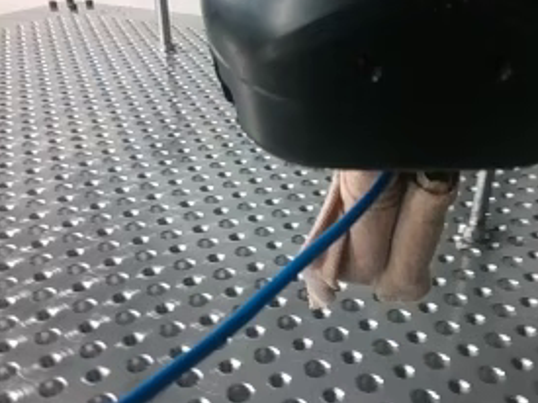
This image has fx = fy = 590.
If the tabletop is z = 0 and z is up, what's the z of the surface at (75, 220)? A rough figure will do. approx. 0 cm
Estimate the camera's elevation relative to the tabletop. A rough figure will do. approx. 16 cm
